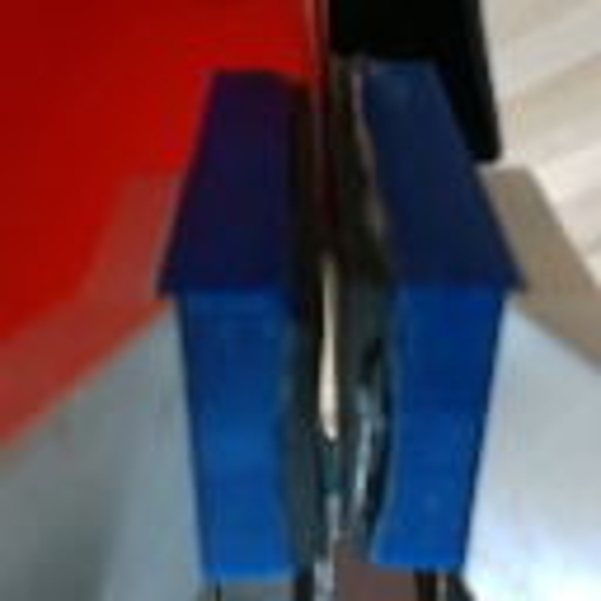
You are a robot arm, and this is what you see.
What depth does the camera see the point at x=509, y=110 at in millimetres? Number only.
500
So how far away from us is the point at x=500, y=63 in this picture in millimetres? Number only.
477
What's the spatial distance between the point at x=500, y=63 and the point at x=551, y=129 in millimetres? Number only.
71
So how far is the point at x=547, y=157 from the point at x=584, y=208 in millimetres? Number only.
63
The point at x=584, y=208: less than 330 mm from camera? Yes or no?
No.
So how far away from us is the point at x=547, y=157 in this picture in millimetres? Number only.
523
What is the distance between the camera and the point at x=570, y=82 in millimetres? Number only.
482
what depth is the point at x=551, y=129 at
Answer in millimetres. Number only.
507
